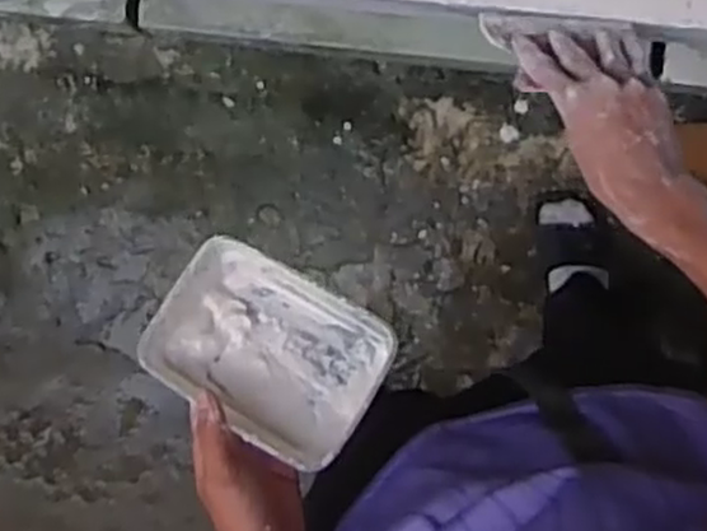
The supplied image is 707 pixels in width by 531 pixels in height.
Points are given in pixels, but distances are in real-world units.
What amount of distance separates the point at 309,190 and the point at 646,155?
976 millimetres

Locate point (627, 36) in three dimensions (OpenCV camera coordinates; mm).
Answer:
(217, -182, 712)

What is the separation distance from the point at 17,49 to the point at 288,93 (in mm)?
505

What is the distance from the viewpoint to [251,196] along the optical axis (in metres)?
1.564

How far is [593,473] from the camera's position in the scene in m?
0.521

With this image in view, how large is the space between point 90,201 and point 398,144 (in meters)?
0.557

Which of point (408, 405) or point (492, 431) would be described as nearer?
point (492, 431)

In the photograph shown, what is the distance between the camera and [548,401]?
0.622 m

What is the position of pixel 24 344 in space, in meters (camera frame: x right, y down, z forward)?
(-0.587, 0.140, 1.594)

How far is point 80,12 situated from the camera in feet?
3.477

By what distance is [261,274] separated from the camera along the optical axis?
67.3 cm

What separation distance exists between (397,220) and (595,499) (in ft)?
3.429

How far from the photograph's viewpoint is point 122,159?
157.6 centimetres

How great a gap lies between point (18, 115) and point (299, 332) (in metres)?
1.117

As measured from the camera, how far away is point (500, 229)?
4.989 ft

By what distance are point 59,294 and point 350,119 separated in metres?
0.605

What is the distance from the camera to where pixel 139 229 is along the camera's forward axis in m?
1.585

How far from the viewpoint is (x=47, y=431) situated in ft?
5.207

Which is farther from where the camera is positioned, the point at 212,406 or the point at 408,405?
the point at 408,405

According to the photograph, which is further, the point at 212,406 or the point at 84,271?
the point at 84,271

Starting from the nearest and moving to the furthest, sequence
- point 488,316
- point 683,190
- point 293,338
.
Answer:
point 683,190, point 293,338, point 488,316

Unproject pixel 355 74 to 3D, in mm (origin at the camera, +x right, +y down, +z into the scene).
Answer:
(3, -327, 1521)

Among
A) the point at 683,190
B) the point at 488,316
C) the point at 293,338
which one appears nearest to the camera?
the point at 683,190
